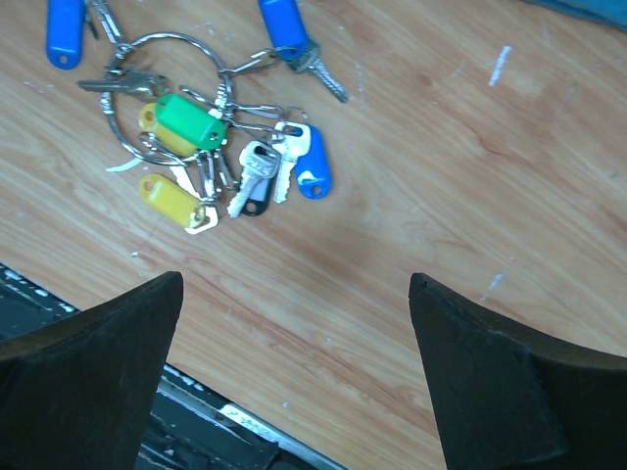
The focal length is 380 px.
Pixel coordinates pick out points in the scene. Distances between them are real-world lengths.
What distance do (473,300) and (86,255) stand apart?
10.71 inches

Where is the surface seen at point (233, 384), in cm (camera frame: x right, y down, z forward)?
(-5.6, 11.1, 27.7)

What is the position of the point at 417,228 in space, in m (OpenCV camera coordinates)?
(0.073, -0.003, 0.259)

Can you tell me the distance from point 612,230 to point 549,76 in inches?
4.47

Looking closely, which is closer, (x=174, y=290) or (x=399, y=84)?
(x=174, y=290)

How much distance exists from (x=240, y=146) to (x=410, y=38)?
0.424ft

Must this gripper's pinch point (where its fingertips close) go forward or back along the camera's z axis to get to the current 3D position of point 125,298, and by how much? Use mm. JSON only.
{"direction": "back", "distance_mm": 36}

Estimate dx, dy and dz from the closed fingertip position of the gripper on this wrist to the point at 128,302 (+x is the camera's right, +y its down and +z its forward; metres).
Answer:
(-0.046, 0.000, -0.041)

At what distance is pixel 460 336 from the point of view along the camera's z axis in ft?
0.32

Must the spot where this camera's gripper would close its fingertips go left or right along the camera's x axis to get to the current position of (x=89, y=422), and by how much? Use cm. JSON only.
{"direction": "left", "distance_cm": 4.4}

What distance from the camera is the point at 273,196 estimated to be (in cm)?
25.6

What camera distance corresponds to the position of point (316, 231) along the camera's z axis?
26.0 cm

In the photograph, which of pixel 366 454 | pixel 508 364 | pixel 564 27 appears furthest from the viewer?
pixel 366 454

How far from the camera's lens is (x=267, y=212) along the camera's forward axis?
258 mm

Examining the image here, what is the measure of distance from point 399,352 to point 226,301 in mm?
128

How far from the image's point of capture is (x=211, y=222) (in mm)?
259

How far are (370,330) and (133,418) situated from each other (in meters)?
0.19

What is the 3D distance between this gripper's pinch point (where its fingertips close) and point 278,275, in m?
0.12

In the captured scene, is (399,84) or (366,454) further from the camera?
(366,454)

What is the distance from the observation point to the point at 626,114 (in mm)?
247

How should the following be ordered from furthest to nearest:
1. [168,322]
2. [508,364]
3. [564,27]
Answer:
1. [564,27]
2. [168,322]
3. [508,364]

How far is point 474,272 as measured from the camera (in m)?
0.26

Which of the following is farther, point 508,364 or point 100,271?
point 100,271

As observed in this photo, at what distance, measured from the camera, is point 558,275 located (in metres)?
0.26

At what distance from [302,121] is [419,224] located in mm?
105

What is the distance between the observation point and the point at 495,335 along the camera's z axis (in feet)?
0.28

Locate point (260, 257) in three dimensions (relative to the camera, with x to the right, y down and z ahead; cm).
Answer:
(-3.5, 1.7, 26.3)
